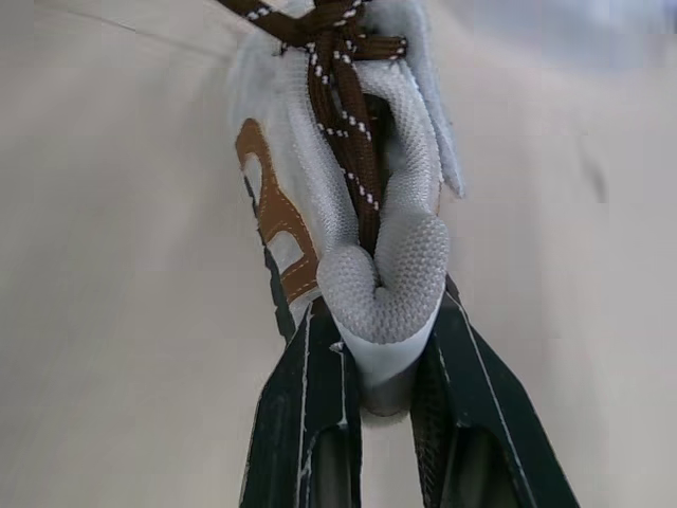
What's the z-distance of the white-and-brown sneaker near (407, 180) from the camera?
8.6 cm
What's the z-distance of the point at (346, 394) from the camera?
6.1 cm
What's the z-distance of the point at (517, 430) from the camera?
5.8 cm
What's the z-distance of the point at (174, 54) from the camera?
19.3 cm
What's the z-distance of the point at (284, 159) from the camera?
9.8 cm
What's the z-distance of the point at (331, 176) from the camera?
8.9 cm
